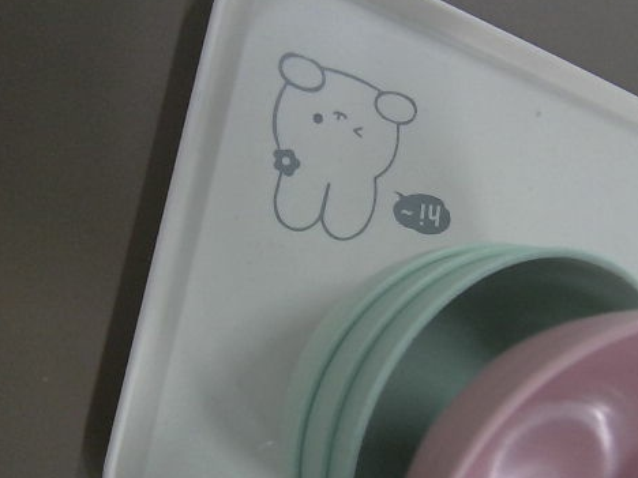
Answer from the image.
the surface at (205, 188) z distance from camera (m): 0.226
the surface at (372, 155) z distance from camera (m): 0.251
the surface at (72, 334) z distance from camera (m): 0.213
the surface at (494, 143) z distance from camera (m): 0.274
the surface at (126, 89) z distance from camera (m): 0.214
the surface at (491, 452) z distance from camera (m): 0.202
